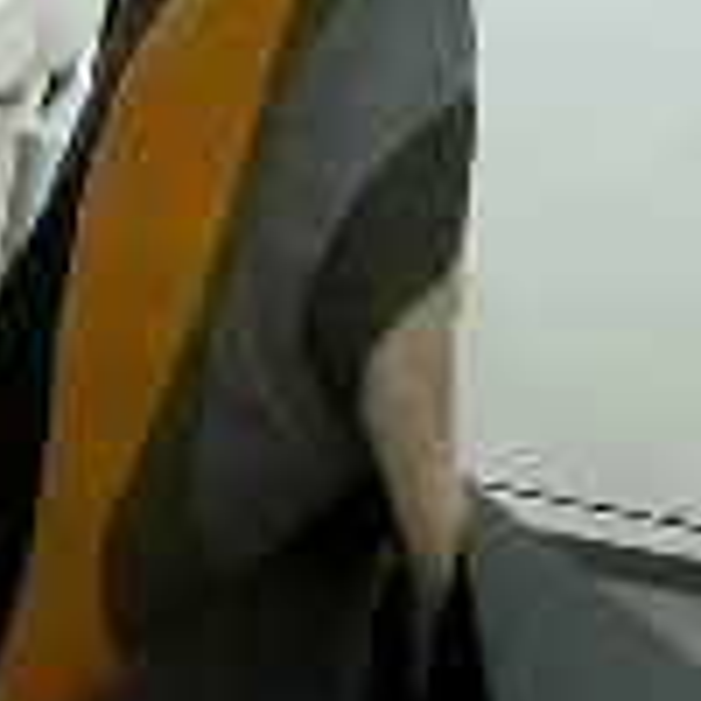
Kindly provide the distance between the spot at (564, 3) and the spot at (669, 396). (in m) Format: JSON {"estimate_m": 0.85}
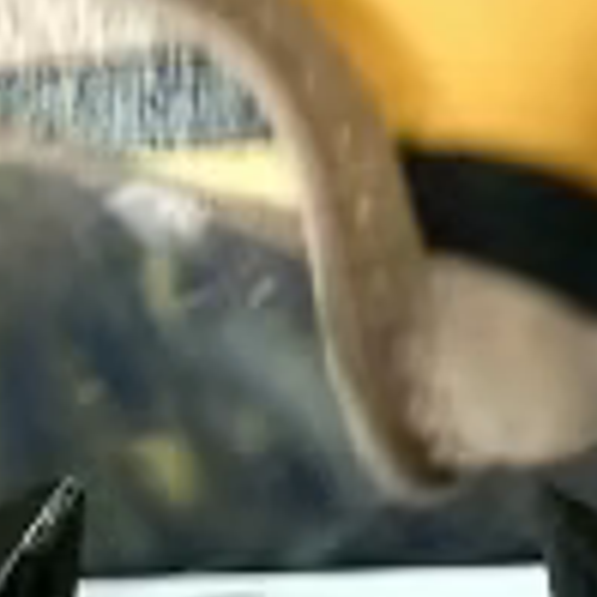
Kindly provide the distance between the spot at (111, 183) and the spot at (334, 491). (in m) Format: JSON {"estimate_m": 0.06}
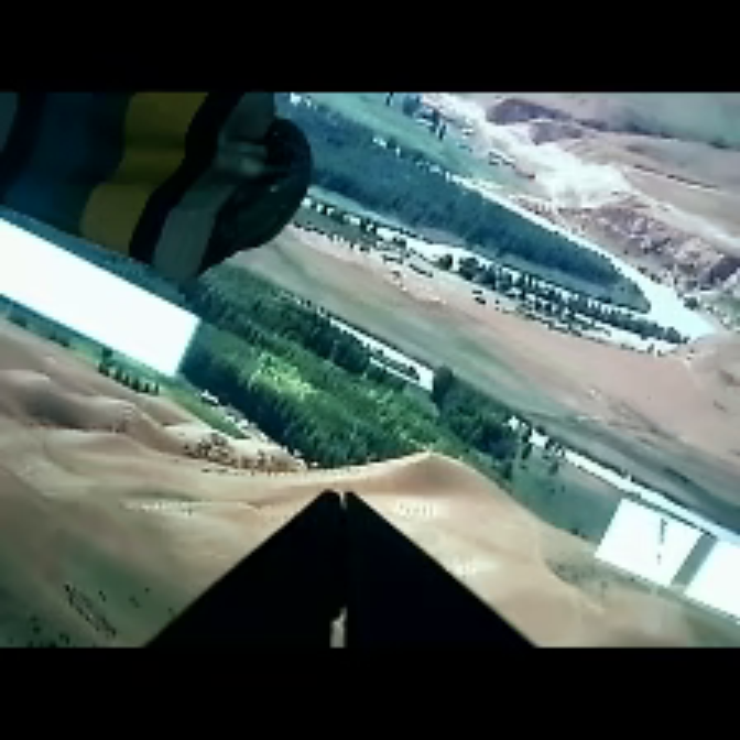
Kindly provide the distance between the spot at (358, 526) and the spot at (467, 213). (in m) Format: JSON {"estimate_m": 0.29}
